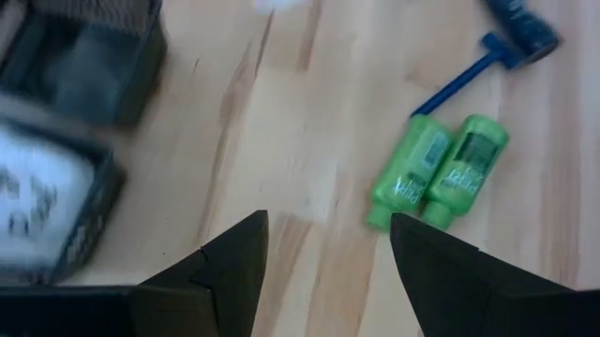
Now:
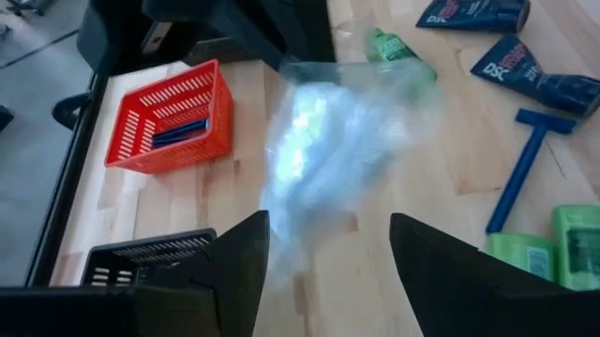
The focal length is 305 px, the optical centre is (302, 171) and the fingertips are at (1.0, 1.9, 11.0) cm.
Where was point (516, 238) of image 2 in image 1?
[431, 123]
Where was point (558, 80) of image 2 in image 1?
[528, 20]
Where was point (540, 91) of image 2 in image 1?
[512, 22]
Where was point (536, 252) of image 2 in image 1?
[441, 138]
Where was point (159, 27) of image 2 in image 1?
out of view
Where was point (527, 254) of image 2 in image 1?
[434, 135]
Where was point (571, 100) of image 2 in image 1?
[529, 40]
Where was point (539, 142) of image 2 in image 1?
[485, 66]
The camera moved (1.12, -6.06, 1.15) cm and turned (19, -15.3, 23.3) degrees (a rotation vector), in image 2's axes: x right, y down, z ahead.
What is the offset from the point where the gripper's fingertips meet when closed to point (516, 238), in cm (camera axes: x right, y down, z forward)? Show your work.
Same point in image 1: (431, 123)
Lens distortion: small
Without the rotation = (431, 123) rotated by (-19, 15.3, -23.3) degrees = (521, 152)
Disparity in y = 152 − 238 = -86 px
Pixels from centre = 152 − 171 = -19 px
Depth = (focal length × move down − pixels from centre × move ahead) ÷ disparity = (305 × (-6.06) − (-19) × 1.15) ÷ (-86) = (-1848.3 − (-21.85)) ÷ (-86) = -1826.45 ÷ (-86) = 21.2 cm
Right of the camera ≈ 15.0 cm
Down from the camera ≈ 4.7 cm
From the fingertips = (right, down, depth) − fingertips = (15.0, 4.7, 21.2) − (1.0, 1.9, 11.0) = (14.0, 2.8, 10.2) cm
Between the fingers? no
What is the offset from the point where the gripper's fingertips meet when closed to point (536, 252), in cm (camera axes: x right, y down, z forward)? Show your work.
Same point in image 1: (441, 138)
Lens distortion: small
Without the rotation = (441, 138) rotated by (-19, 15.3, -23.3) degrees = (543, 161)
Disparity in y = 161 − 252 = -91 px
Pixels from centre = 161 − 171 = -10 px
Depth = (focal length × move down − pixels from centre × move ahead) ÷ disparity = (305 × (-6.06) − (-10) × 1.15) ÷ (-91) = (-1848.3 − (-11.5)) ÷ (-91) = -1836.8 ÷ (-91) = 20.2 cm
Right of the camera ≈ 15.7 cm
Down from the camera ≈ 5.4 cm
From the fingertips = (right, down, depth) − fingertips = (15.7, 5.4, 20.2) − (1.0, 1.9, 11.0) = (14.7, 3.5, 9.2) cm
Between the fingers? no
